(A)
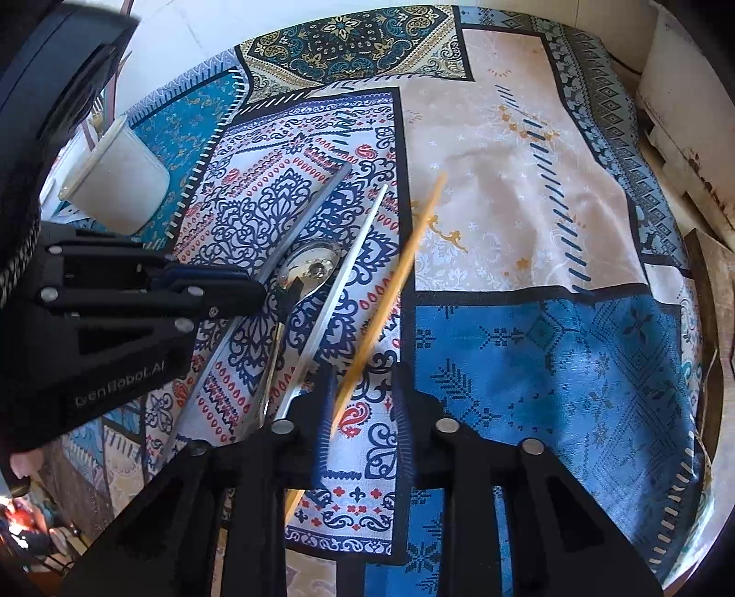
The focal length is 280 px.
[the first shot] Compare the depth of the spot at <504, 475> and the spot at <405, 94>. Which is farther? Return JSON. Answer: {"answer": "spot at <405, 94>"}
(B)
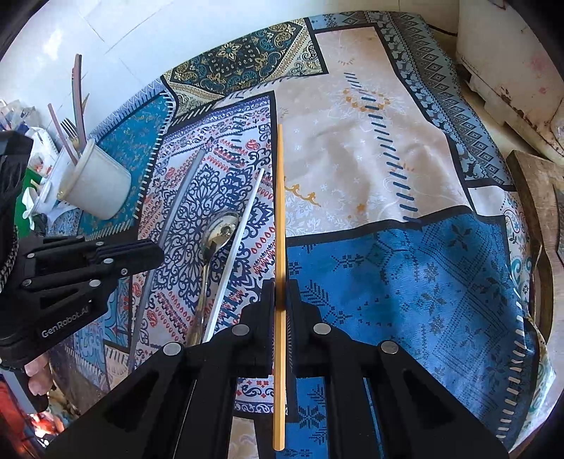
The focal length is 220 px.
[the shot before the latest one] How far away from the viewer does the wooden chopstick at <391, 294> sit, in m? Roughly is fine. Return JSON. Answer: {"answer_m": 0.13}
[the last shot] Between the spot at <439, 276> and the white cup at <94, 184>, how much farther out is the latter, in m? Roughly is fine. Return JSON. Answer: {"answer_m": 0.08}
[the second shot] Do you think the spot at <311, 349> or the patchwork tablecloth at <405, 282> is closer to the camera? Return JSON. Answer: {"answer": "spot at <311, 349>"}
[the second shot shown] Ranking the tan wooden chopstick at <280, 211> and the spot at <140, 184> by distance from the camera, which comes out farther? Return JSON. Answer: {"answer": "spot at <140, 184>"}
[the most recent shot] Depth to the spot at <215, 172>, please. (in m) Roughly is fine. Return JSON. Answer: {"answer_m": 0.21}
